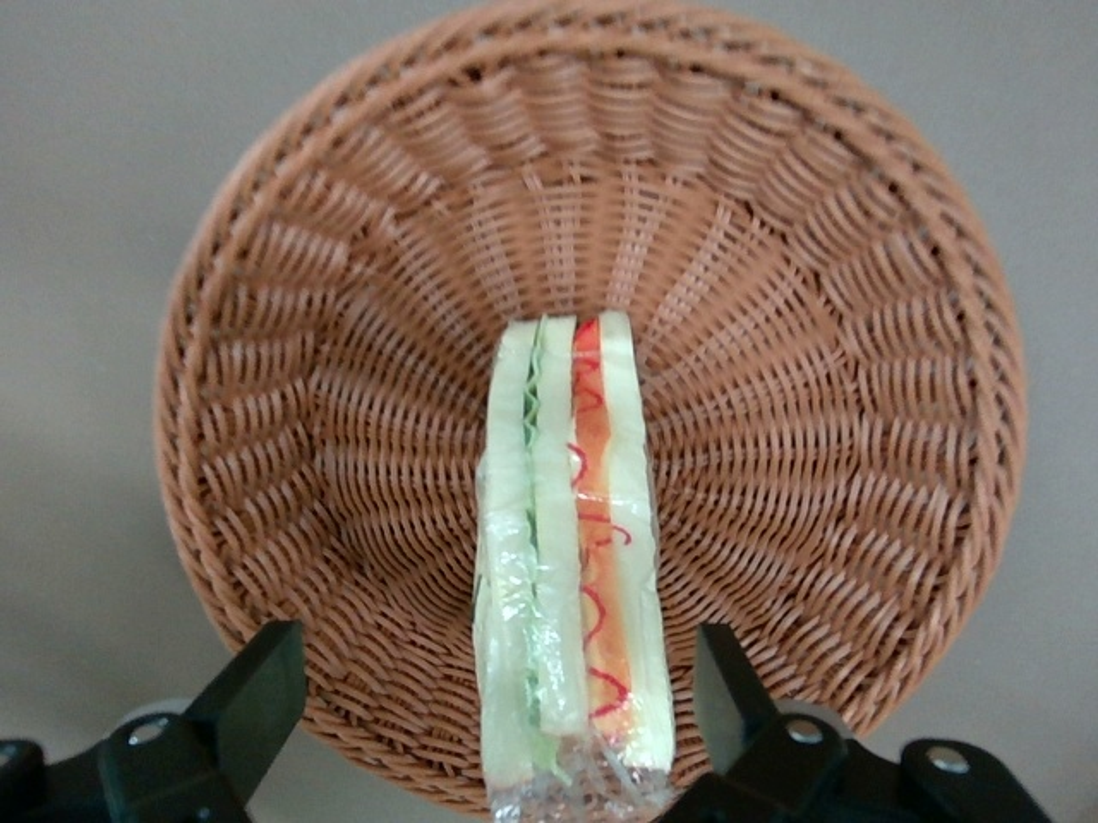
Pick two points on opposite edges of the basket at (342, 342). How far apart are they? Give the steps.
Actual size ≈ 28.9 cm
Edge pixels: (158, 464), (1014, 325)
Apparent size = sqrt((1014 - 158)^2 + (464 - 325)^2) = 867 px
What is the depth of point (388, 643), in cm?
28.4
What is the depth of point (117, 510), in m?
0.301
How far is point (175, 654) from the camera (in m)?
0.319
